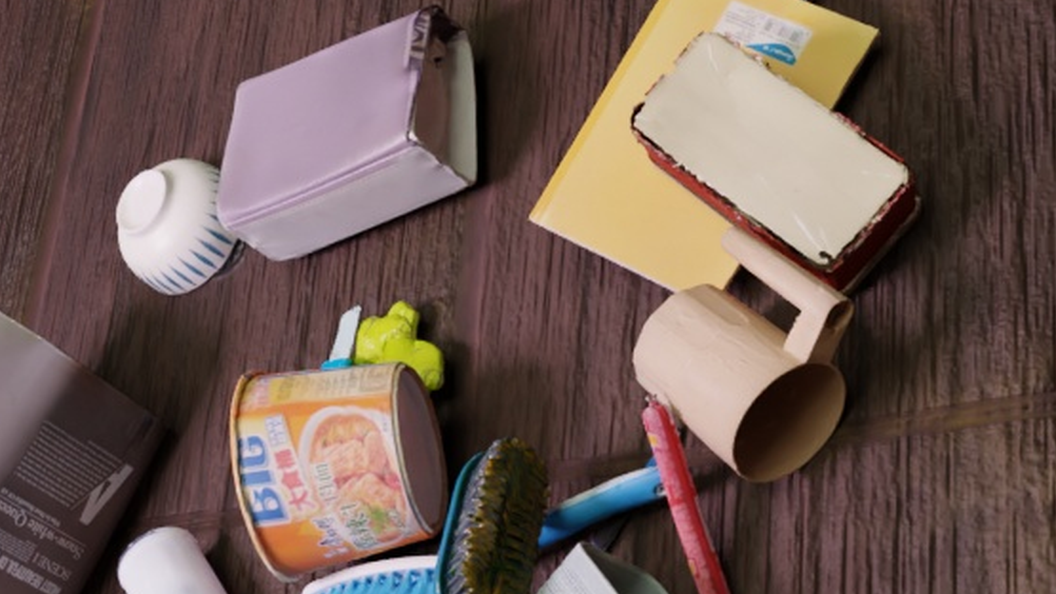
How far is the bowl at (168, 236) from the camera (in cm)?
147.9
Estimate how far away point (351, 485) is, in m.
1.136
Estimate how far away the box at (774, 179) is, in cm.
106.7
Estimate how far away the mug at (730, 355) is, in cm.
104.7
